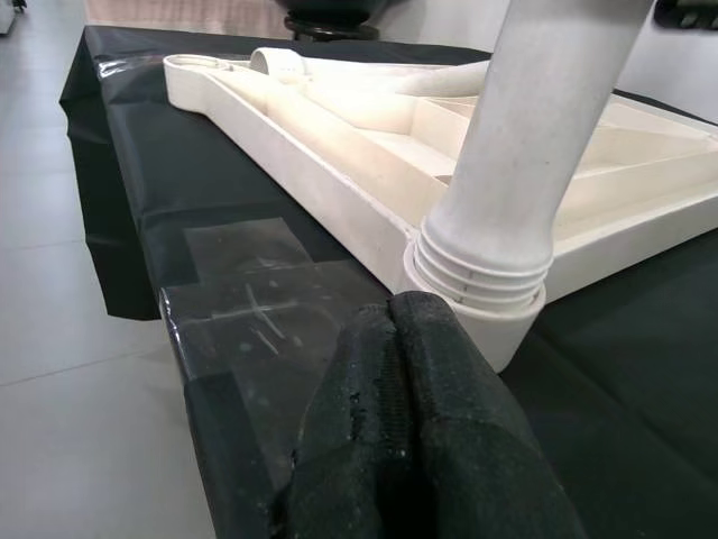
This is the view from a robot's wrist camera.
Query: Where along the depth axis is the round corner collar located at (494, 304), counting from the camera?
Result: Looks like 5.9 in.
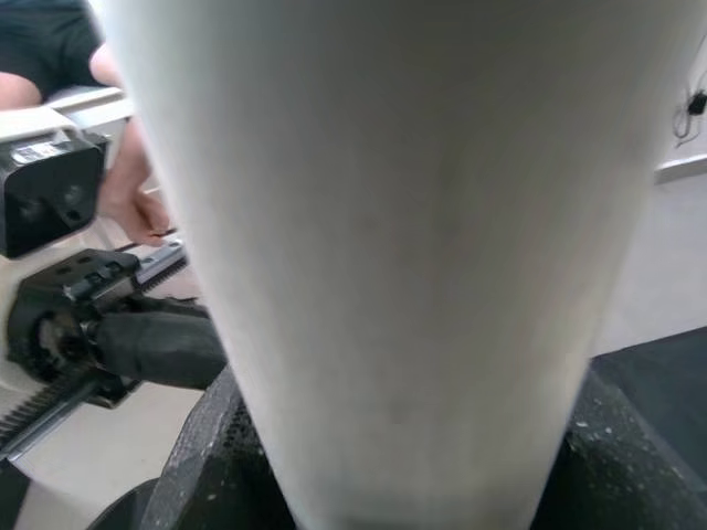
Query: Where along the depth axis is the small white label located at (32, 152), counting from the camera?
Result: Looks like 5.8 in.
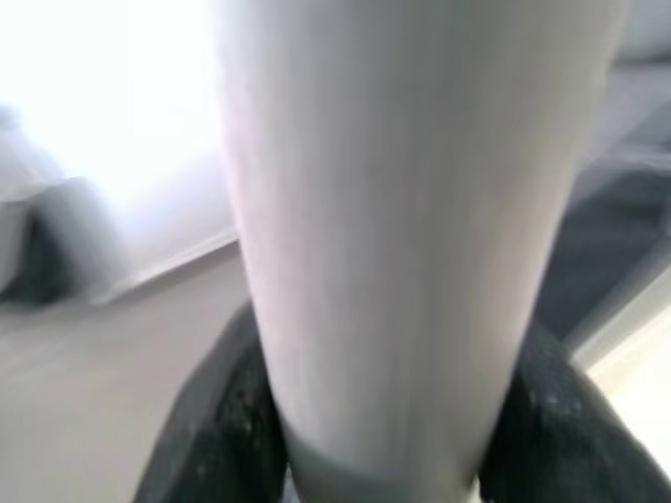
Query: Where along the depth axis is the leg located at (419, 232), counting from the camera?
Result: Looks like 1.9 in.
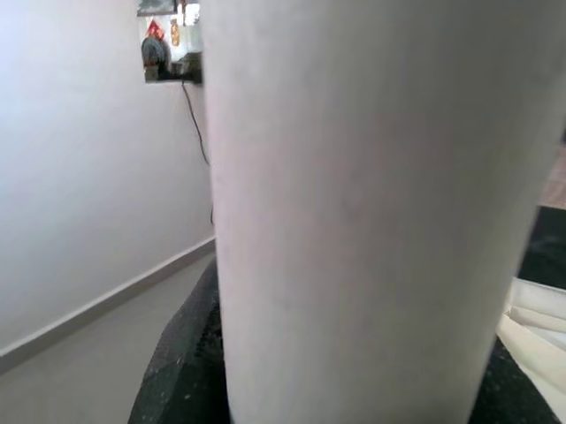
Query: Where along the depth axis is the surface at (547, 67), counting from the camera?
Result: Looks like 1.7 in.
